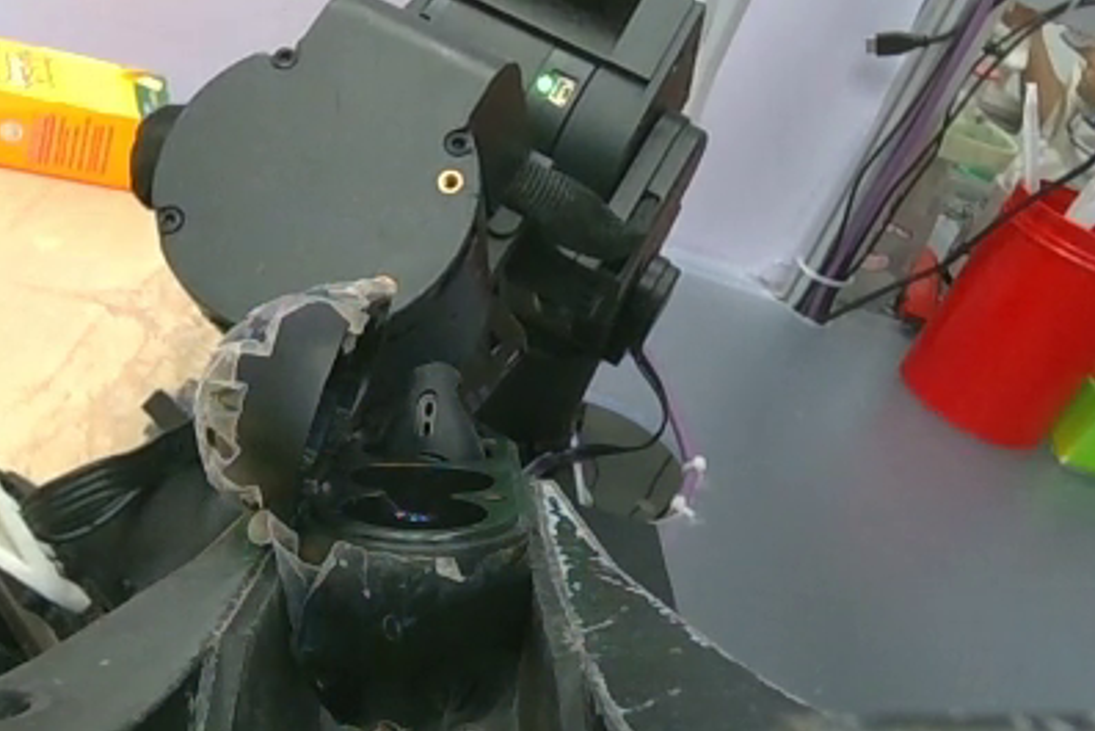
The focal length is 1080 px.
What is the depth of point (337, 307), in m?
0.120
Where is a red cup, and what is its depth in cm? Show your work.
Position in the image: (1049, 288)
Opposite edges: (955, 422), (1092, 229)
Span in pixels = sqrt((1092 - 955)^2 + (422 - 229)^2) = 237 px
True span: about 15.2 cm
Distance from the camera = focal length * true span / span in pixels = 1080 * 15.2 / 237 = 69.3 cm
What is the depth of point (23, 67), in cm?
60.0
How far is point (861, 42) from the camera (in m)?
0.730
